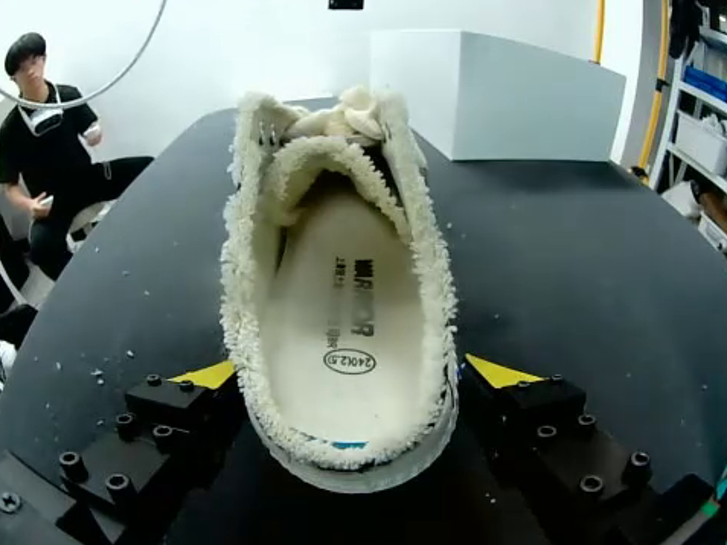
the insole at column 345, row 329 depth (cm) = 11
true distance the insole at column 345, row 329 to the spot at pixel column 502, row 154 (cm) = 31
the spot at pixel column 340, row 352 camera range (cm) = 11
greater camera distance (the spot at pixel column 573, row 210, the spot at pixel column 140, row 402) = spot at pixel column 573, row 210
